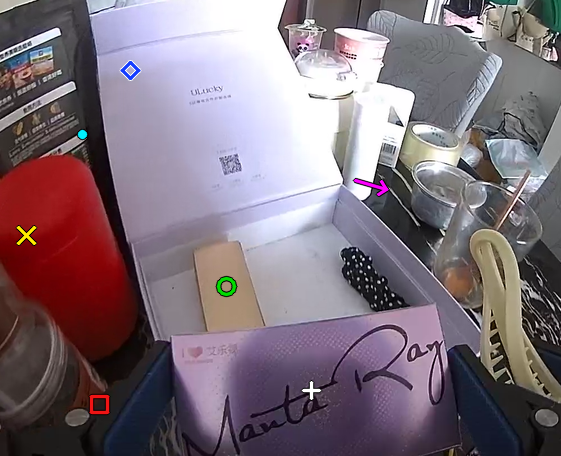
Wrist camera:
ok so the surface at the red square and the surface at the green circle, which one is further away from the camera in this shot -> surface at the green circle
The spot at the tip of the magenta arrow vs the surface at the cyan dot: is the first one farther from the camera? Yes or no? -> yes
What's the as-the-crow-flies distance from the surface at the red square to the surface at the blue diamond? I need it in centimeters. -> 34.6
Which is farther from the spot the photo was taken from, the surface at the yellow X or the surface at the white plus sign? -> surface at the yellow X
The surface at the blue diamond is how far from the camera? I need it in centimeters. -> 31.9
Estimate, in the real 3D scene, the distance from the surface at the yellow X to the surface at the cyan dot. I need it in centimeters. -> 14.1
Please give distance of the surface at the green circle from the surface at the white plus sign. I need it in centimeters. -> 18.8
